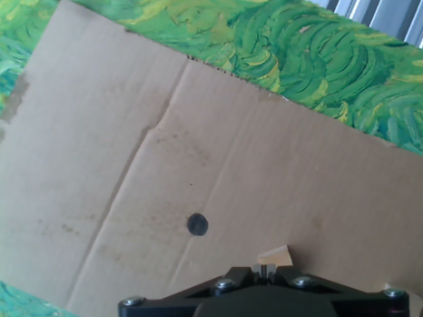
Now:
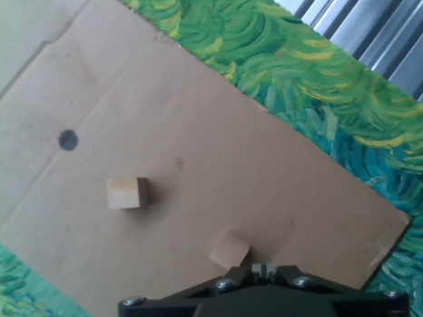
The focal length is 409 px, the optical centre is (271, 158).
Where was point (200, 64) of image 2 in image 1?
[311, 113]
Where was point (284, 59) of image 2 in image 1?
[397, 86]
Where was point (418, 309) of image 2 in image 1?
out of view
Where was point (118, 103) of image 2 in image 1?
[238, 173]
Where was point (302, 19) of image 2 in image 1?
[406, 40]
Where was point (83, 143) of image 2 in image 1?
[214, 224]
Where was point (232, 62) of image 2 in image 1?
[343, 102]
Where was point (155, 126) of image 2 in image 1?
[282, 189]
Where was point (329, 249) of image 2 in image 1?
out of view
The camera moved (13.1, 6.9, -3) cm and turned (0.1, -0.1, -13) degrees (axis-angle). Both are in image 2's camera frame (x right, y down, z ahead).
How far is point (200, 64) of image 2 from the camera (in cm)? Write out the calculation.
Match in image 1: (311, 113)
Lens distortion: small
Without the rotation = (311, 113) rotated by (-0.1, 0.1, 13) degrees = (321, 124)
Shift in x = 321 − 200 = 121 px
Pixels from centre = 321 − 271 = 50 px
Depth = (focal length × move right − pixels from centre × move ahead) / shift = (409 × 13.1 − 50 × (-3)) / 121 = (5357.9 − (-150)) / 121 = 5507.9 / 121 = 45.5 cm
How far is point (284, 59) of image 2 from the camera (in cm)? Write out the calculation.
Match in image 1: (397, 86)
Lens distortion: small
Without the rotation = (397, 86) rotated by (-0.1, 0.1, 13) degrees = (411, 117)
Shift in x = 411 − 284 = 127 px
Pixels from centre = 411 − 271 = 140 px
Depth = (focal length × move right − pixels from centre × move ahead) / shift = (409 × 13.1 − 140 × (-3)) / 127 = (5357.9 − (-420)) / 127 = 5777.9 / 127 = 45.5 cm
